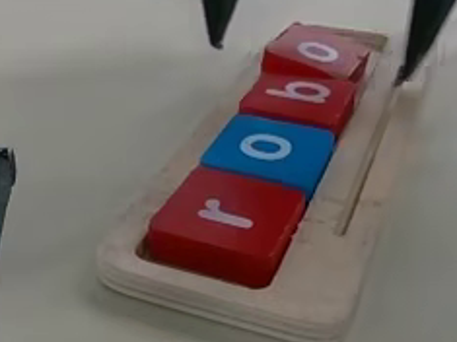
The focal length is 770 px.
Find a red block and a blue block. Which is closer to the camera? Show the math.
Red block: pixel (226, 226), depth ≈ 17.4 cm
Blue block: pixel (282, 152), depth ≈ 20.2 cm
Compare the depths: 17.4 < 20.2
Closer: red block
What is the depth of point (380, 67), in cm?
24.2
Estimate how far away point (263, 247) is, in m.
0.168
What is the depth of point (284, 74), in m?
0.237
